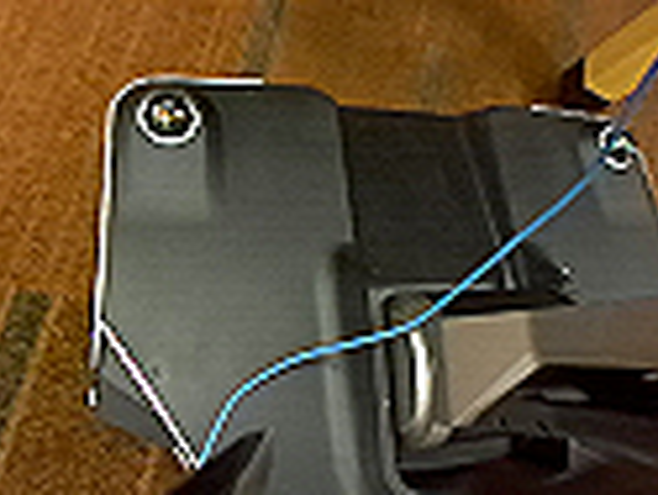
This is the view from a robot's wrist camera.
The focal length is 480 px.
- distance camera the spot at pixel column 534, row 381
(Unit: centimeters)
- 33.9 centimeters
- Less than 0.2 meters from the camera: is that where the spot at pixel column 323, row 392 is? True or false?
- false
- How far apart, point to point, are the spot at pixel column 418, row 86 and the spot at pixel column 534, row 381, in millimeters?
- 691 millimeters
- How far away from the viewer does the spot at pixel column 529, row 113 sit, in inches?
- 23.2 inches
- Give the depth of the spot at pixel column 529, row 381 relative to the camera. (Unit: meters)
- 0.341 meters
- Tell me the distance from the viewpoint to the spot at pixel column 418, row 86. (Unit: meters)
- 0.902 meters
